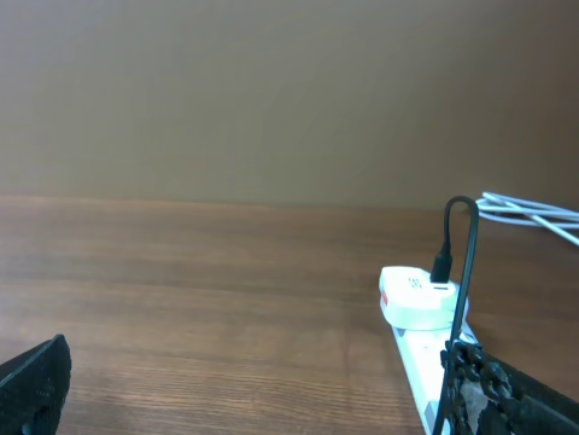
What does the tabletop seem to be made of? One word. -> Wood
Distance of the spot at x=421, y=301 from the lens? Answer in meters. -> The spot at x=421, y=301 sits about 0.347 m away.
Estimate the true distance between the spot at x=391, y=285 and the spot at x=530, y=357. Answer in meters. -> Roughly 0.142 m in a straight line.
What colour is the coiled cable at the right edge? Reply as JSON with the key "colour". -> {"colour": "white"}
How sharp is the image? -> Slightly soft and blurry
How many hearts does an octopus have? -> An octopus has three hearts.
Estimate the true distance between the black plug at x=442, y=268 and the spot at x=421, y=301. Answer in meters. -> Best guess: 0.036 m.
